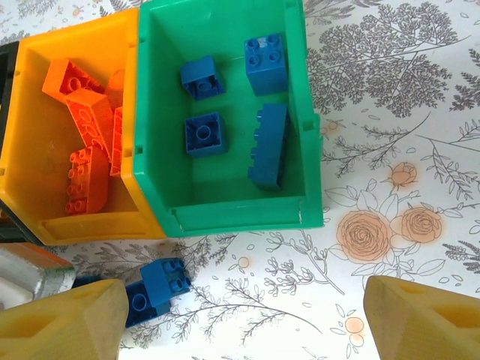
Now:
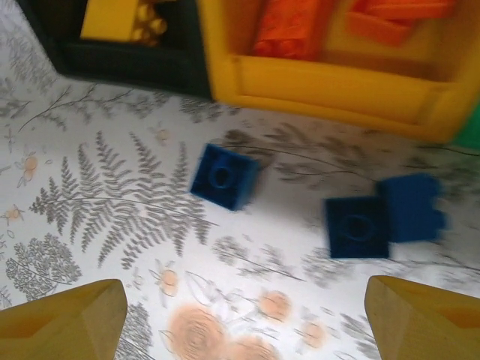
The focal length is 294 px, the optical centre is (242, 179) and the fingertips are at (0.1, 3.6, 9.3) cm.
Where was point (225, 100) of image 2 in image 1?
[52, 244]
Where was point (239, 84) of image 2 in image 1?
[54, 234]
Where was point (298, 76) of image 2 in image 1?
[79, 224]
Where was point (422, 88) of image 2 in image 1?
[133, 215]
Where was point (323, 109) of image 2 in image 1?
[106, 236]
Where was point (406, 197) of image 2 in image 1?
[152, 277]
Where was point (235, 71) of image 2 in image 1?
[47, 229]
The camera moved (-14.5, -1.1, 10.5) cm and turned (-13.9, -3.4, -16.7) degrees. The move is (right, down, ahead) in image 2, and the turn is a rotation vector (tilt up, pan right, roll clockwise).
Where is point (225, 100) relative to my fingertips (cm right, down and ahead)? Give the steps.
Same point in image 1: (52, 244)
Lens distortion: small
With the camera's turn undone = (52, 244) rotated by (13.9, 3.4, 16.7) degrees = (76, 119)
Shift in x = 76 - 225 = -149 px
Pixels from centre = 76 - 242 = -166 px
Depth = (focal length × move right - pixels from centre × move ahead) / shift = (294 × (-14.5) - (-166) × 10.5) / (-149) = (-4263 - (-1743)) / (-149) = -2520 / (-149) = 16.9 cm
Right of the camera = (x - centre x) × depth / focal length = (225 - 242) × 16.9 / 294 = -1.0 cm
Down from the camera = (y - centre y) × depth / focal length = (100 - 179) × 16.9 / 294 = -4.5 cm
Offset = (right, down, depth) - fingertips = (-1.0, -4.5, 16.9) - (0.1, 3.6, 9.3) = (-1.1, -8.1, 7.6) cm
Is that point where the fingertips would close? no
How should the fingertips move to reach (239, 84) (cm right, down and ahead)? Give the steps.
Same point in image 1: (54, 234)
Lens distortion: small
With the camera's turn undone = (54, 234) rotated by (13.9, 3.4, 16.7) degrees = (79, 110)
Shift in x = 79 - 239 = -160 px
Pixels from centre = 79 - 242 = -163 px
Depth = (focal length × move right - pixels from centre × move ahead) / shift = (294 × (-14.5) - (-163) × 10.5) / (-160) = (-4263 - (-1711.5)) / (-160) = -2551.5 / (-160) = 15.9 cm
Right of the camera = (x - centre x) × depth / focal length = (239 - 242) × 15.9 / 294 = -0.2 cm
Down from the camera = (y - centre y) × depth / focal length = (84 - 179) × 15.9 / 294 = -5.1 cm
Offset = (right, down, depth) - fingertips = (-0.2, -5.1, 15.9) - (0.1, 3.6, 9.3) = (-0.3, -8.7, 6.6) cm
Is that point where the fingertips would close? no
